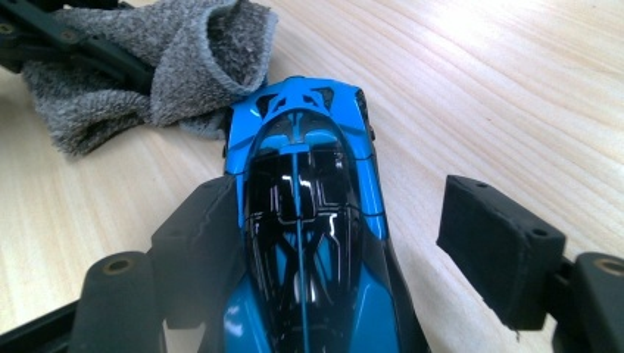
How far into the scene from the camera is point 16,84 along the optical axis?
22.4 centimetres

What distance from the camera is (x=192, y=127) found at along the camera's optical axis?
0.17 meters

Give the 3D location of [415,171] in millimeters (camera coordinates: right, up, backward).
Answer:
(49, 2, -151)

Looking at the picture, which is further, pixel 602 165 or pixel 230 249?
pixel 602 165

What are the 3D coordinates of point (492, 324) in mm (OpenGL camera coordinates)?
(66, -54, -115)

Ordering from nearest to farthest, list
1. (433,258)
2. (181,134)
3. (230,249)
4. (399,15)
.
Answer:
(230,249) < (433,258) < (181,134) < (399,15)

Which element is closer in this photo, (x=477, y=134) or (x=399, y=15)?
(x=477, y=134)

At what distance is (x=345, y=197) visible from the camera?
111 millimetres

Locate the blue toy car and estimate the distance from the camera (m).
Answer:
(309, 221), 0.106 m

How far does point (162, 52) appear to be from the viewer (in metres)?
0.16

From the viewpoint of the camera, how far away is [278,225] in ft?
0.35

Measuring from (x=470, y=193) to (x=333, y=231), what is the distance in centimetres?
4.2

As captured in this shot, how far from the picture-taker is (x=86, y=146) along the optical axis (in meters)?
0.18

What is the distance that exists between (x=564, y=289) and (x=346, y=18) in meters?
0.20

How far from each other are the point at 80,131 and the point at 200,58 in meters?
0.08

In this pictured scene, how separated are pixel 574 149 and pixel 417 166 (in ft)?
0.24

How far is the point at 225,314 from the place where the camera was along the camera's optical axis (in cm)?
8.5

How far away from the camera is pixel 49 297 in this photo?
5.53 inches
